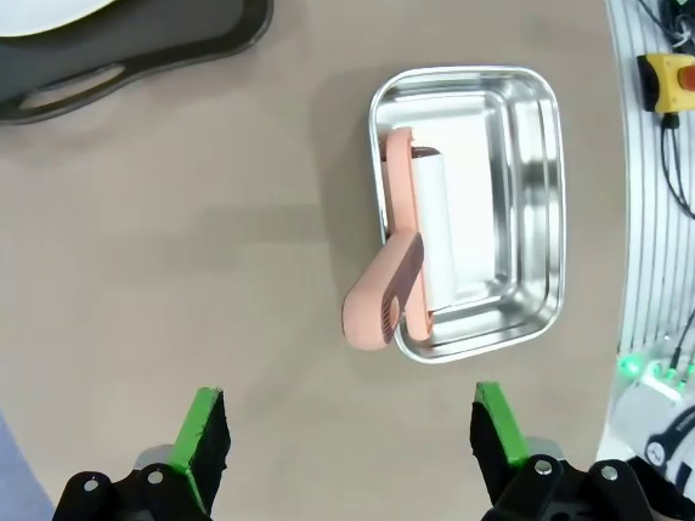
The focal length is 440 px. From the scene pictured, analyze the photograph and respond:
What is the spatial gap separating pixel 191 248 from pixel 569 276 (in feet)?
1.003

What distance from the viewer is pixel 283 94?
0.277 metres

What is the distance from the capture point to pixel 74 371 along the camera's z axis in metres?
0.297

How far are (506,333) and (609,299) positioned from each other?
15.2 centimetres

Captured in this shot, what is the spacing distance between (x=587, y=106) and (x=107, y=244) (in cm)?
38.7

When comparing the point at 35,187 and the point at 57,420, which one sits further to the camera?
the point at 57,420

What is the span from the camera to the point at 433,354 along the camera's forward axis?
28.4 cm

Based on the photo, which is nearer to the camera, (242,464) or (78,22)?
(78,22)

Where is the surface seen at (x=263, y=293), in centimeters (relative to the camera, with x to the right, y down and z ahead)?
(-6.0, 2.3, 30.9)

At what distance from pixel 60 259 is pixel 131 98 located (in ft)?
0.415

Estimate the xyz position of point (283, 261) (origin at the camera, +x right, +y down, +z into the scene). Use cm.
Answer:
(-4.4, 0.1, 30.6)

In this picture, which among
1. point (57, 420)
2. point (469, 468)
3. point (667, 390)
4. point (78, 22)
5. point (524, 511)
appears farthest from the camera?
point (667, 390)

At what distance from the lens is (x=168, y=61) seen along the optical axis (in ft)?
0.791

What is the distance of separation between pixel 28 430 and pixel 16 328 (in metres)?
0.103

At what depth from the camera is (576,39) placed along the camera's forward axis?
0.977ft

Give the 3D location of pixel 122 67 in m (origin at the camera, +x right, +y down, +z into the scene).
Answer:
(-0.150, -0.130, 0.250)

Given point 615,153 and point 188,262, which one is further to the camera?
point 615,153

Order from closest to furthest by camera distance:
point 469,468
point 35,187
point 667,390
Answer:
1. point 35,187
2. point 469,468
3. point 667,390

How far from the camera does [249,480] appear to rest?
1.144ft

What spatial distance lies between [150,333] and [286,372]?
0.107 meters

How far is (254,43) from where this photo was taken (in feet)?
0.796

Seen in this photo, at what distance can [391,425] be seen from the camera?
357 mm

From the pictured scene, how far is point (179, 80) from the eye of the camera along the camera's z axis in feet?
0.862
